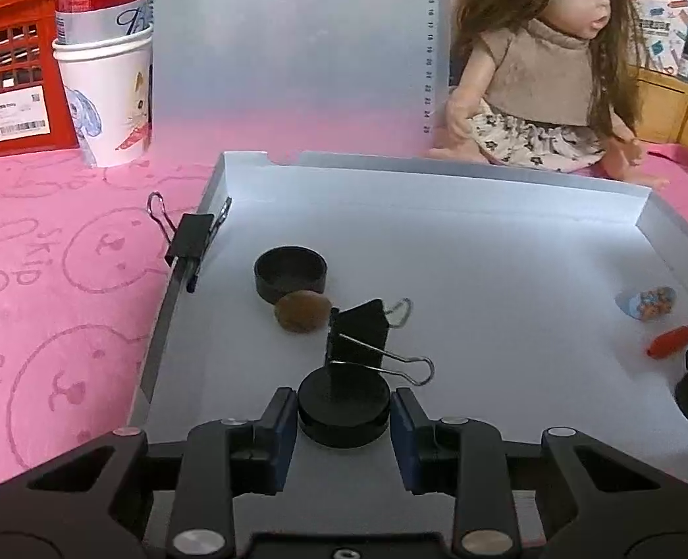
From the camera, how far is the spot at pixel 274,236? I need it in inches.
10.3 inches.
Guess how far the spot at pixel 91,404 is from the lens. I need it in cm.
About 17.3 centimetres from the camera.
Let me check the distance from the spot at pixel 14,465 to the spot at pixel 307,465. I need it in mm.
Roughly 113 millimetres.
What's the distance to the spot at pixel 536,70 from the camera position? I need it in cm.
About 34.8 centimetres from the camera.
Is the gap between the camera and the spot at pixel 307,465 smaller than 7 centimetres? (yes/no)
no
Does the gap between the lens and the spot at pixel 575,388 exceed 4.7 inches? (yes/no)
yes
